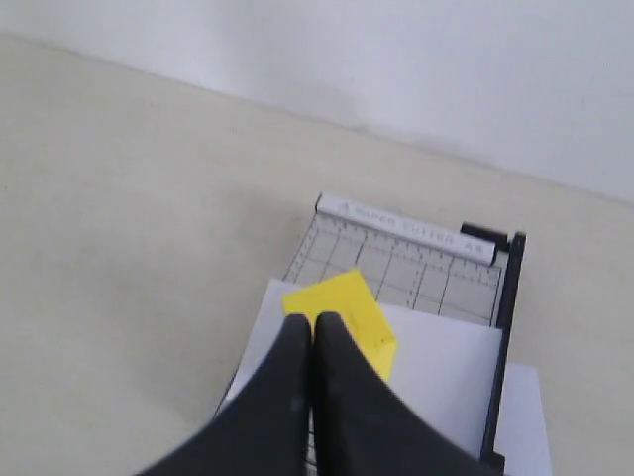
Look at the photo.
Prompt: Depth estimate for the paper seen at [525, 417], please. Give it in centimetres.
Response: 37.8

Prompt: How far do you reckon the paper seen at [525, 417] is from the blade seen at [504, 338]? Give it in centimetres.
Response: 6.4

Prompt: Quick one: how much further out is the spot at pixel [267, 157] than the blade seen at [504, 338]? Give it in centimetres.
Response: 19.8

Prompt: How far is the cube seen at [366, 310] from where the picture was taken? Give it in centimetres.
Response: 33.2

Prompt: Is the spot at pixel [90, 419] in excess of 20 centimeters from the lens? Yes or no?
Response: yes

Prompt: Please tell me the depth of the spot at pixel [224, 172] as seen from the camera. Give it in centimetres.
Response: 55.9

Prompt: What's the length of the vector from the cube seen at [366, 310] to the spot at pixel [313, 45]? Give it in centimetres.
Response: 31.8

